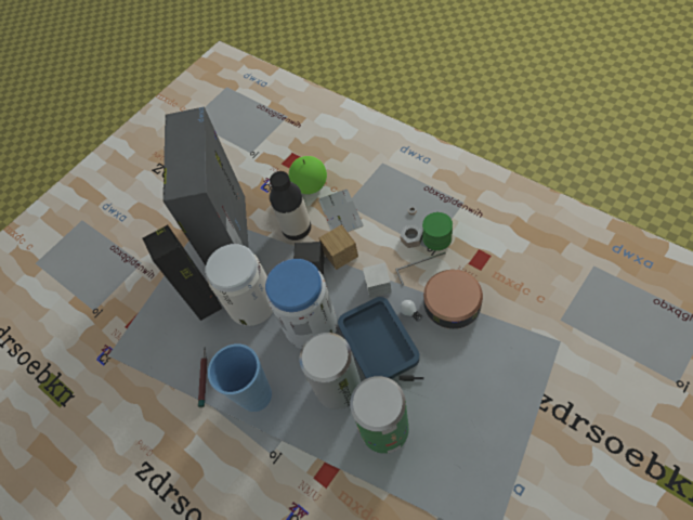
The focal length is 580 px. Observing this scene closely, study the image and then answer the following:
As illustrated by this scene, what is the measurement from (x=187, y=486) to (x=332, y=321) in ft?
0.975

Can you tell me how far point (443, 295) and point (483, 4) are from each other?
6.932 feet

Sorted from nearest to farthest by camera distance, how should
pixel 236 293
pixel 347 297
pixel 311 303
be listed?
pixel 311 303, pixel 236 293, pixel 347 297

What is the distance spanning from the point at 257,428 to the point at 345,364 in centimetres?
19.0

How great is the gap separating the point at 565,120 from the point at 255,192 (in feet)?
5.015

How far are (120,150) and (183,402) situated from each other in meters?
0.549

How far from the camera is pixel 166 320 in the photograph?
2.992 feet

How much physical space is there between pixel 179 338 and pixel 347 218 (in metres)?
0.333

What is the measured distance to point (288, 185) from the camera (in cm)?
86.5

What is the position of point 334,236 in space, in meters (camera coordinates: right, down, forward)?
(-0.020, -0.037, 0.902)

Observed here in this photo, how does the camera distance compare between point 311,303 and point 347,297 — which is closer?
point 311,303

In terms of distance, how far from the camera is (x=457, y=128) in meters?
2.181

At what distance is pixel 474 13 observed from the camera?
8.227ft

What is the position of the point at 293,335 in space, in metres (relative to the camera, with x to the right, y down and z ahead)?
(-0.074, 0.106, 0.808)

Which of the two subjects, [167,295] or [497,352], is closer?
[497,352]

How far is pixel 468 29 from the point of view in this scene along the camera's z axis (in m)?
2.459

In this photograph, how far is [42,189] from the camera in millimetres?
2290

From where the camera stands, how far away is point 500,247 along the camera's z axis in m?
0.905

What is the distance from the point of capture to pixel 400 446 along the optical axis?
75.6 cm

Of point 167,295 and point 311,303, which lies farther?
point 167,295

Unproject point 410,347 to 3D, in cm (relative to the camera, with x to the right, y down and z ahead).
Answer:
(9.2, 12.5, 82.2)

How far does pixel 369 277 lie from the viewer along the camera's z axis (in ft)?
2.838

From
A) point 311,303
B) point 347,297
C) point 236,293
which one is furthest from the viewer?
point 347,297
